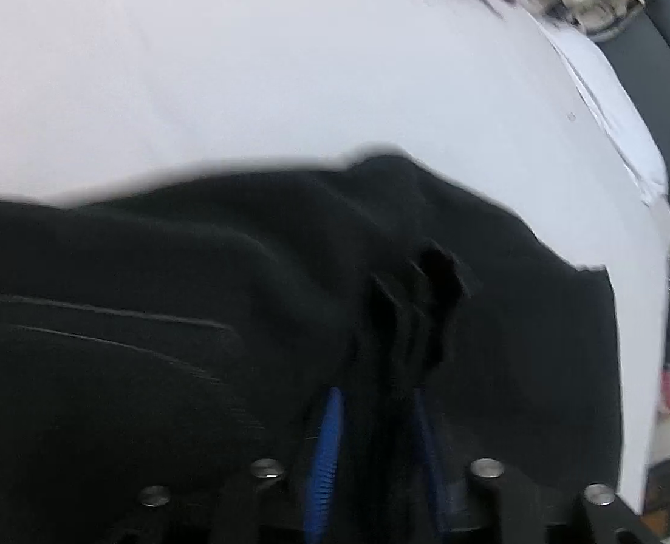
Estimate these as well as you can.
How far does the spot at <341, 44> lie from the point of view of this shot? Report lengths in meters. 0.230
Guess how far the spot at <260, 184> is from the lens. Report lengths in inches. 5.0
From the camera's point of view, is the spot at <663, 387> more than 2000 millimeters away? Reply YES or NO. NO
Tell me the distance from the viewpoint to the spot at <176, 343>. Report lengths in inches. 3.7
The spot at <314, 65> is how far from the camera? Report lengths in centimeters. 20.4
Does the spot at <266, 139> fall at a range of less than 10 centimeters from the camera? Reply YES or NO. NO
